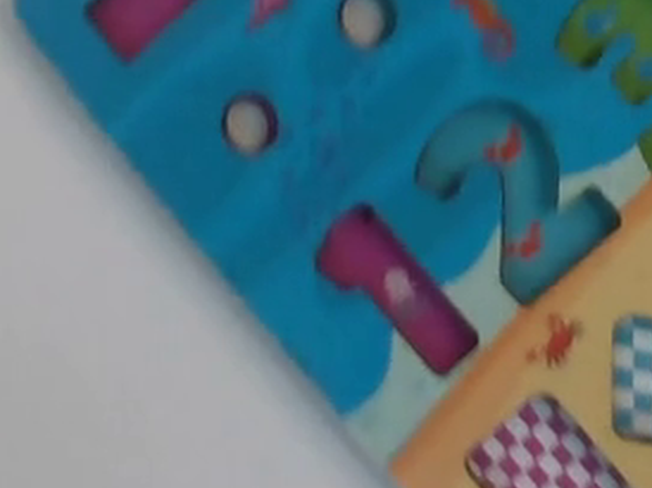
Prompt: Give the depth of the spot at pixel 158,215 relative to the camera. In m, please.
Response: 0.317 metres

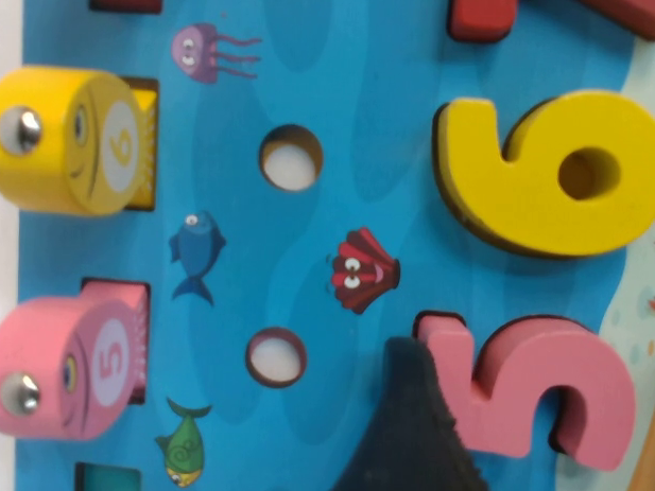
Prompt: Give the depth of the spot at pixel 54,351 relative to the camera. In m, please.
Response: 0.092 metres

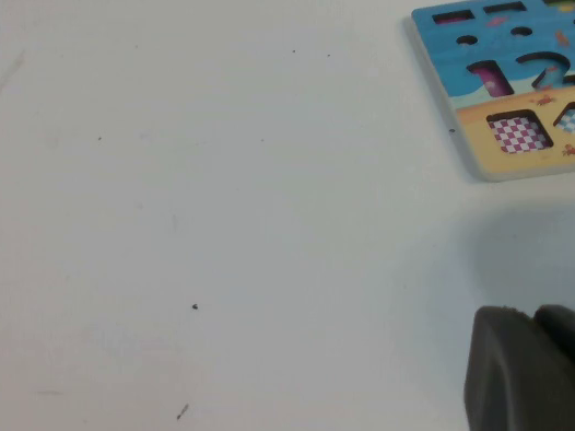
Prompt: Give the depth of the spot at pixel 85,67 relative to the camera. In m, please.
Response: 0.456 metres

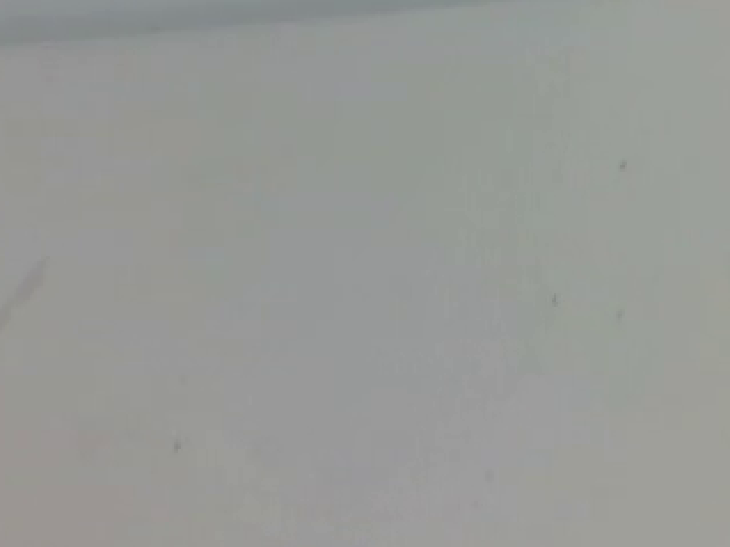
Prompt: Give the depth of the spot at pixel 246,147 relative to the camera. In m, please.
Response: 0.602 metres

